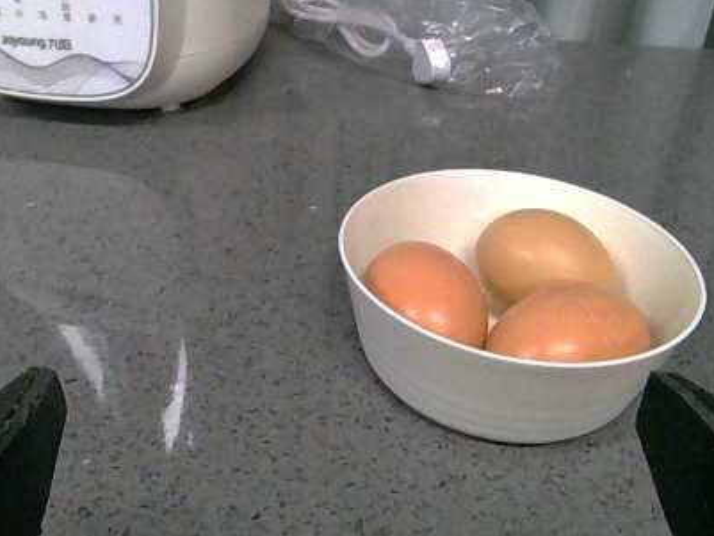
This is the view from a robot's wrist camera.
Q: Would the surface at (403,63) be more than 20 centimeters from the camera in this shot? Answer yes or no.
A: Yes
Q: Would the bowl at (520,373) be more than 10 centimeters from the camera in this shot? Answer yes or no.
A: Yes
Q: Would the surface at (27,324) be more than 20 centimeters from the camera in this shot? Answer yes or no.
A: Yes
Q: Would the surface at (300,120) be more than 58 centimeters from the camera in this shot? Answer yes or no.
A: No
